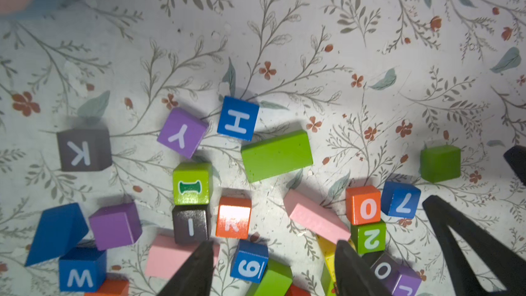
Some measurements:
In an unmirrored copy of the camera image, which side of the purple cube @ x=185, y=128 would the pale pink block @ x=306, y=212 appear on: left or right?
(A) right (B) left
A
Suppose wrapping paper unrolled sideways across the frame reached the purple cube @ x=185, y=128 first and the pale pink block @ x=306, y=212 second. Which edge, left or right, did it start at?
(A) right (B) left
B
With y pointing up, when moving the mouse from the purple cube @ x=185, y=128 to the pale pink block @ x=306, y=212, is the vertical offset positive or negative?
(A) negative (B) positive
A
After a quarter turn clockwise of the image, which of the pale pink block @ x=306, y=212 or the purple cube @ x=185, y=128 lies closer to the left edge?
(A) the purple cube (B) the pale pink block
B
